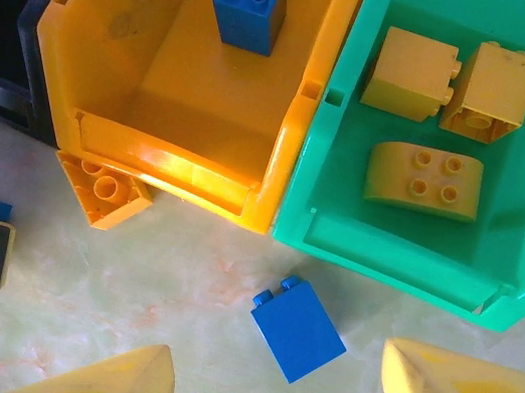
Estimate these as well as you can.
Q1. Which vertical rule-of-thirds line is the green container near [460, 280] nearer to: right or left?
A1. right

Q2. If you read the image row by row starting at the top edge, which of the orange-yellow brick near [410, 176] or the blue lego near [301, 336] comes up first?
A2. the orange-yellow brick

Q3. Tap the blue lego near [301, 336] on its side farthest from the orange-yellow brick near [410, 176]. Does it scoot left or right as the camera sees it?
A3. right

Q4. With the picture turned half a revolution, where would the gripper lie relative to the orange-yellow brick near [410, 176], right or left?
A4. right

